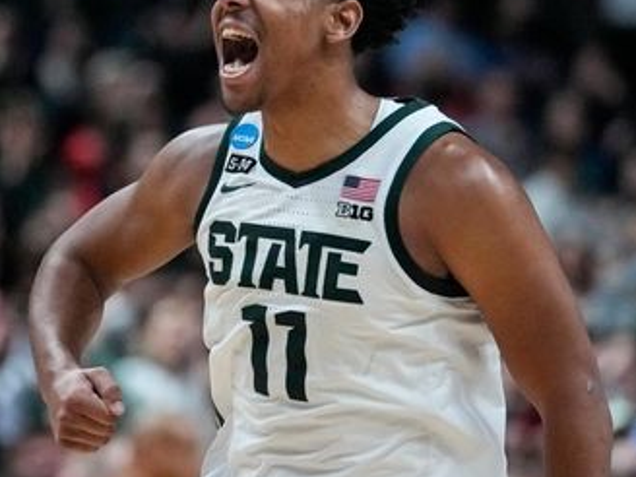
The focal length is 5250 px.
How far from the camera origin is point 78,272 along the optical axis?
418 inches

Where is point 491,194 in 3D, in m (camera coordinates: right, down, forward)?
(0.31, -0.08, 9.34)

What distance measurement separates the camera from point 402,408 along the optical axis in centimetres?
951

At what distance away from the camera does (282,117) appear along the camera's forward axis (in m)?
9.86

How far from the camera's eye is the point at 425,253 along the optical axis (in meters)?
9.52

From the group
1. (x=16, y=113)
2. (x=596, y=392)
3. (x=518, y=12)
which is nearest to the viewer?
(x=596, y=392)

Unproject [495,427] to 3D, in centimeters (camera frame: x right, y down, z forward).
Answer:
(33, 35, 975)

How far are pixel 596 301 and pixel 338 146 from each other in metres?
19.2

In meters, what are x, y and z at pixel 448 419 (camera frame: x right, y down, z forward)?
(0.24, 0.33, 9.55)

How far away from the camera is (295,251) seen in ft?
31.5

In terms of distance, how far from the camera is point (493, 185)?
9.38 meters

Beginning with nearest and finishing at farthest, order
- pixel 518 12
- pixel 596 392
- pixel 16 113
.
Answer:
pixel 596 392 → pixel 16 113 → pixel 518 12

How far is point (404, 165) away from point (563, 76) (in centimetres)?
2511

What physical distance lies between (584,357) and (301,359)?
0.56 metres

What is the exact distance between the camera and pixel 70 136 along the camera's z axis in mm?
29541

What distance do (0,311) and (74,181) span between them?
3.60 metres

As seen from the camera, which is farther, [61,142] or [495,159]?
[61,142]

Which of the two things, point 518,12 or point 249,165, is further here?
point 518,12

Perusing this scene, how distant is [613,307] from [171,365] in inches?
227

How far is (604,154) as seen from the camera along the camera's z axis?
32370mm

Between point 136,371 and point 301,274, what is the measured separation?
44.8ft

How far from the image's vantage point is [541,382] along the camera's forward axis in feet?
30.6

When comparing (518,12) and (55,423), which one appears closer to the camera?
(55,423)
